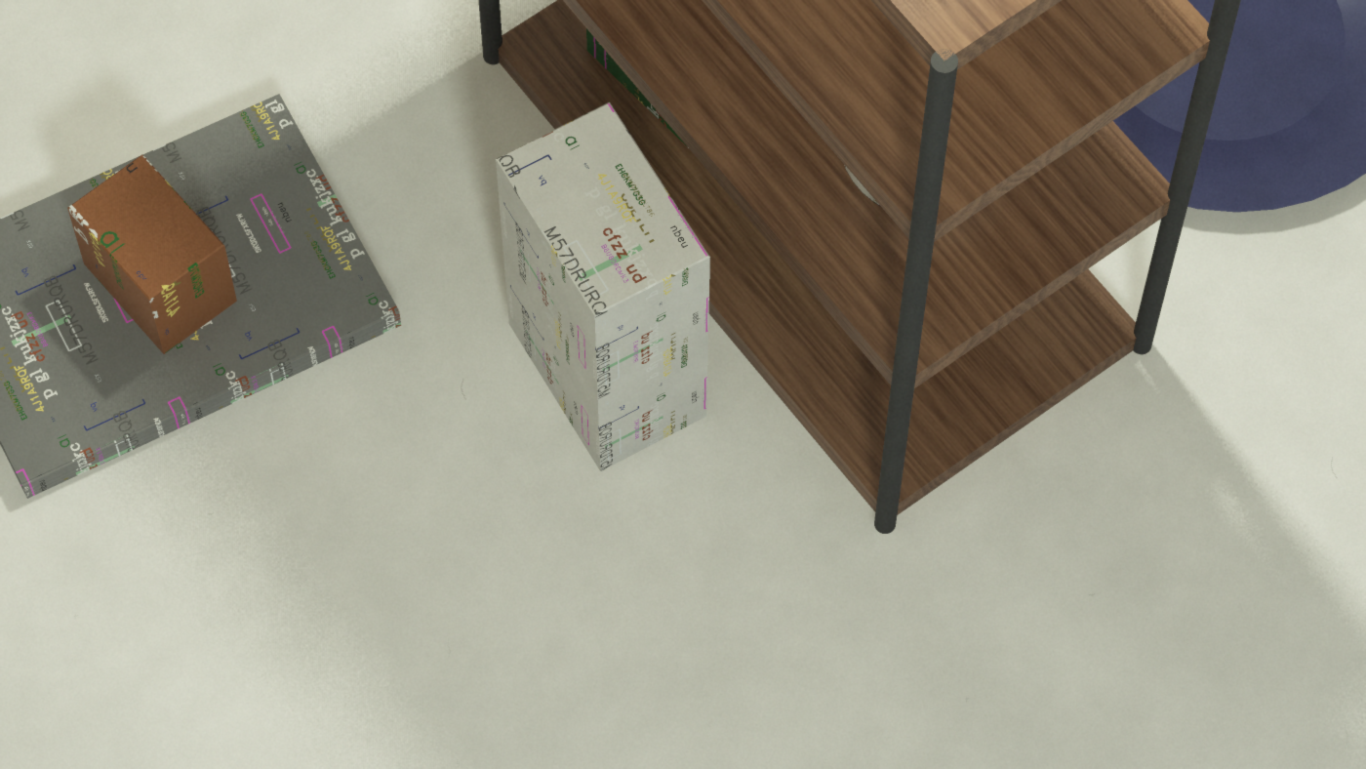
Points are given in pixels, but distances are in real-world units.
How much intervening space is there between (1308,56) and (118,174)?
25.05 inches

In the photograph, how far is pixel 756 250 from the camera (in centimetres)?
204.3

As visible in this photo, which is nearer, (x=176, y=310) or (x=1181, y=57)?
(x=1181, y=57)

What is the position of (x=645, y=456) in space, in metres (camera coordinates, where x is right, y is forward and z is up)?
(-0.019, 2.010, -0.037)

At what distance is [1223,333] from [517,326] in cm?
36.6

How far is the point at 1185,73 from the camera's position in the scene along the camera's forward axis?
2102 millimetres

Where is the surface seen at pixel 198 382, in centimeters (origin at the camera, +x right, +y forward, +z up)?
(-24.7, 200.8, 0.1)

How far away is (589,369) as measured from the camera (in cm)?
191.0

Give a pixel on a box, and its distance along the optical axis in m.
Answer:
(152,254), 1.967 m

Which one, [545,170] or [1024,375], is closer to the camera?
[545,170]

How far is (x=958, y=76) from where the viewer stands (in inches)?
68.54

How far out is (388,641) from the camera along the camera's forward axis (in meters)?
1.966

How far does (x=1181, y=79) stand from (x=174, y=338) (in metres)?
0.552

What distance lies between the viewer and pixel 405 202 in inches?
81.56

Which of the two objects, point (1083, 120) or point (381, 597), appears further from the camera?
point (381, 597)

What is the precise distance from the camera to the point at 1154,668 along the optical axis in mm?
1961

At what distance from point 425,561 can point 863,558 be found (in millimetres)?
221

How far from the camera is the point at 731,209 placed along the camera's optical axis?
2.054m
